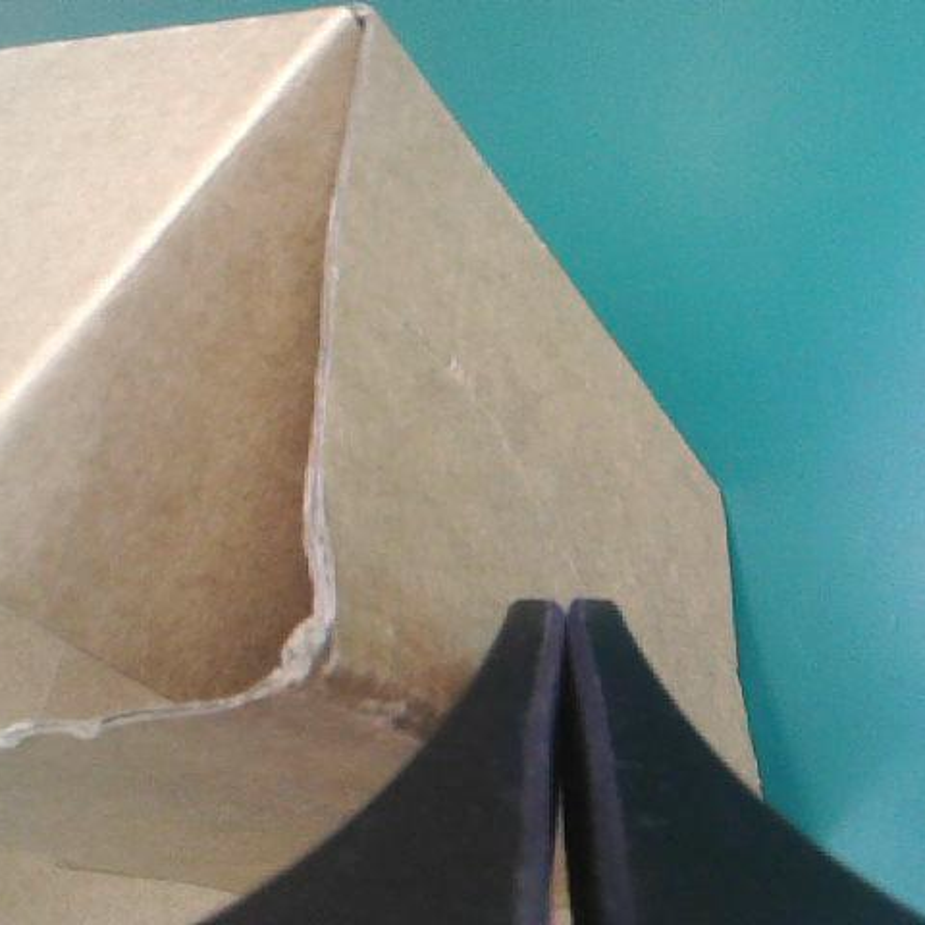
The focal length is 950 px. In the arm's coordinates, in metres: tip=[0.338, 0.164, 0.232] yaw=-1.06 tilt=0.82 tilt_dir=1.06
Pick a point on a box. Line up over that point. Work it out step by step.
Box: pixel (476, 446)
Where the gripper would land: (839, 703)
Gap right in the picture ≈ -0.020 m
Gap up in the picture ≈ 0.034 m
Picture right, in the arm's axes = (cos(yaw), sin(yaw)) = (cos(-1.06), sin(-1.06)) = (0.489, -0.872)
Picture up, in the arm's axes = (-sin(yaw), cos(yaw)) = (0.872, 0.489)
Move = gap right × picture right + gap up × picture up = -0.020 × (0.489, -0.872) + 0.034 × (0.872, 0.489) = (0.020, 0.034) m
New position = tip + move = (0.338, 0.164) + (0.020, 0.034) = (0.358, 0.198) m
Distance to move = √(0.020² + 0.034²) = 0.039 m
Lined up already (within 0.02 m)? 0.039 ≥ 0.02, so no
